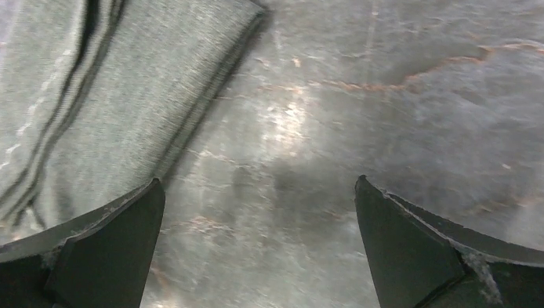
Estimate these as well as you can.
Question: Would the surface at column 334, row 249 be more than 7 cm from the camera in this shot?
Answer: Yes.

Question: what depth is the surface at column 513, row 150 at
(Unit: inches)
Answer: Close to 5.1 in.

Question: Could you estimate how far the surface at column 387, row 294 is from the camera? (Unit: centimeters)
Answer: The camera is 11.5 cm from the surface at column 387, row 294.

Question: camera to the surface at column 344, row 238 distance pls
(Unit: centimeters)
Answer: Looks like 16.0 cm.

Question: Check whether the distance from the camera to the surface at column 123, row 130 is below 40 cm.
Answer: Yes.

